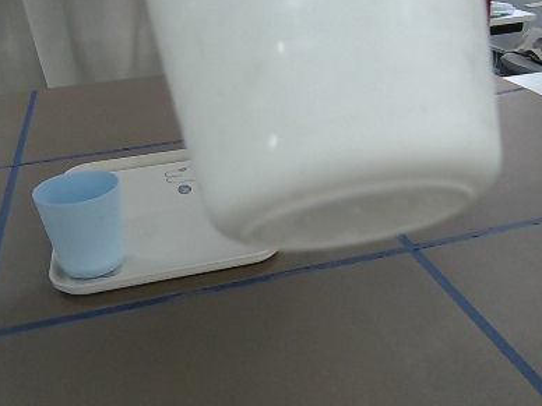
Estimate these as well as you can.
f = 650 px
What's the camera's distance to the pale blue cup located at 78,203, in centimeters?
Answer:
About 56.1cm.
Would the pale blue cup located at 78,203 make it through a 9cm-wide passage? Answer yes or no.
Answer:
Yes.
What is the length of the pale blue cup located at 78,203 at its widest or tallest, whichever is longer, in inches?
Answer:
About 4.0in.
